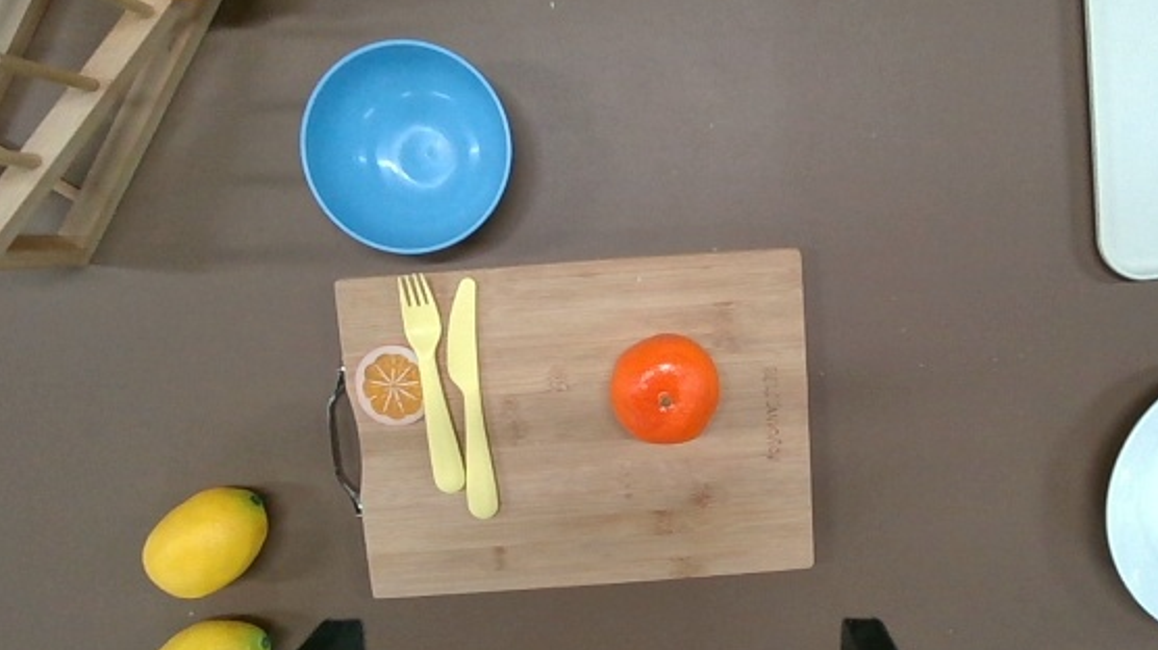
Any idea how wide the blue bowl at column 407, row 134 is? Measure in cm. 13.4 centimeters or so.
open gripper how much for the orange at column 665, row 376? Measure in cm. Something like 7.1 centimeters.
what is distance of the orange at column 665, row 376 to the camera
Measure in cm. Maybe 52.1 centimeters.
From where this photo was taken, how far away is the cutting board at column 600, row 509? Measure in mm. 589 millimeters, roughly.
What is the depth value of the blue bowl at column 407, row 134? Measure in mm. I'd say 553 millimeters.
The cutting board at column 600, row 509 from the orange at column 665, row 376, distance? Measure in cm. Straight line: 13.0 centimeters.
